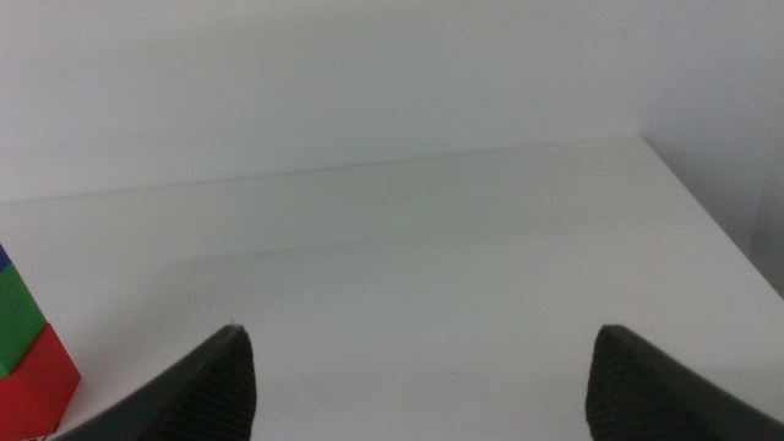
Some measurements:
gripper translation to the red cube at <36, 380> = 9.0 inches left, 5.6 inches down, 7.3 inches forward
